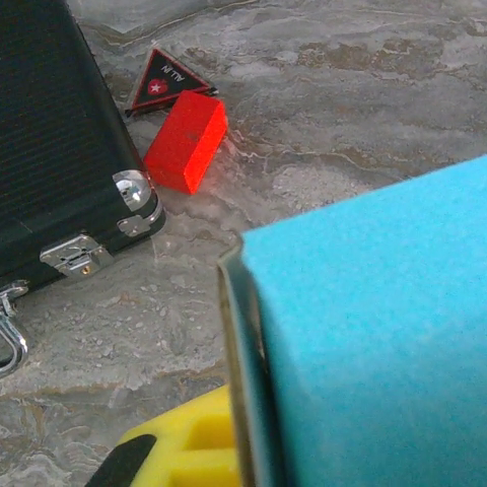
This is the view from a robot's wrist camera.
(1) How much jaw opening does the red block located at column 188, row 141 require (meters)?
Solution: Close to 0.040 m.
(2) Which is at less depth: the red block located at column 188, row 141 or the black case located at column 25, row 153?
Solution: The black case, by the look of it.
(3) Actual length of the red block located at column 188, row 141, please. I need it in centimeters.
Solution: I'd say 6.7 cm.
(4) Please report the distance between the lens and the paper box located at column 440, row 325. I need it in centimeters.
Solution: 6.0 cm or so.
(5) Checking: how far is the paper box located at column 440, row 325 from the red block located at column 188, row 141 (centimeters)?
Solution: Around 22.4 cm.
